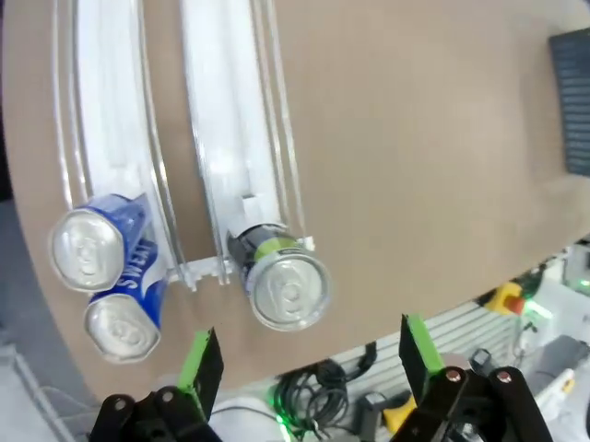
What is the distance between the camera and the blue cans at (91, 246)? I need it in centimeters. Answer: Around 17.0 cm.
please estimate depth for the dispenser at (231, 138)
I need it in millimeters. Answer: That's 311 mm.
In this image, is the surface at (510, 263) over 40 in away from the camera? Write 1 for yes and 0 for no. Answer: 0
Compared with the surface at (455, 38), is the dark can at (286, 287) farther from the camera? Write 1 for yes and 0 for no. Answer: 0
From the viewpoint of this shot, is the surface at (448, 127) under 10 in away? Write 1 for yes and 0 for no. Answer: 0
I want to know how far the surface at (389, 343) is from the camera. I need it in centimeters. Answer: Estimated at 62.7 cm.
